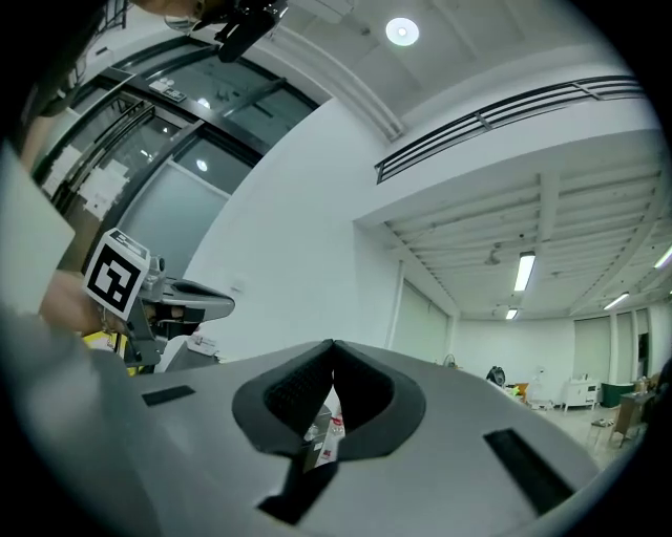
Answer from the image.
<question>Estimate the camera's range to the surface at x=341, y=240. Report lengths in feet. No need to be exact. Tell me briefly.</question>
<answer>Roughly 6 feet from the viewpoint.</answer>
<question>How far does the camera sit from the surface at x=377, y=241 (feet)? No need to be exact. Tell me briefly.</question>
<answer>7 feet from the camera.</answer>
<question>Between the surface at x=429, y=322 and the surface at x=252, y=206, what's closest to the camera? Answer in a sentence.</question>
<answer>It looks like the surface at x=252, y=206 is nearer.</answer>
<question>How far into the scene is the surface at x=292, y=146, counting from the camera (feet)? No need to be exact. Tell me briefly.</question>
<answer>Roughly 5 feet from the viewpoint.</answer>
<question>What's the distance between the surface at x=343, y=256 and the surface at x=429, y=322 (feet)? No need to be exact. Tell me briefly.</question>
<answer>roughly 10 feet</answer>
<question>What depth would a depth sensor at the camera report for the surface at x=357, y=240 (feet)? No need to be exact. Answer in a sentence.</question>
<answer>It's 6 feet away.</answer>
